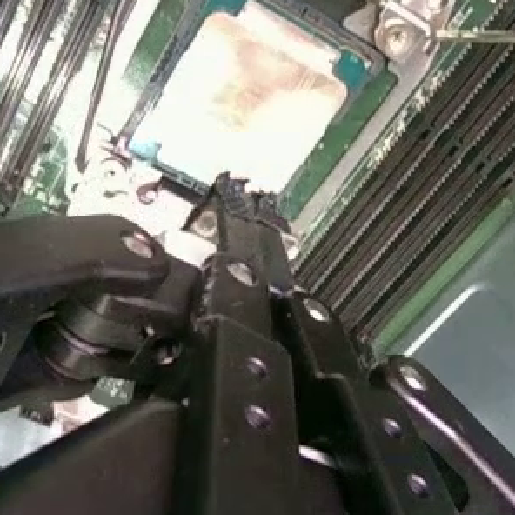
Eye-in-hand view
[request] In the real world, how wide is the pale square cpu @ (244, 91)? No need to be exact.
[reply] Approximately 4 cm
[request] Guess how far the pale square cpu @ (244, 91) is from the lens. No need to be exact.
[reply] Approximately 18 cm
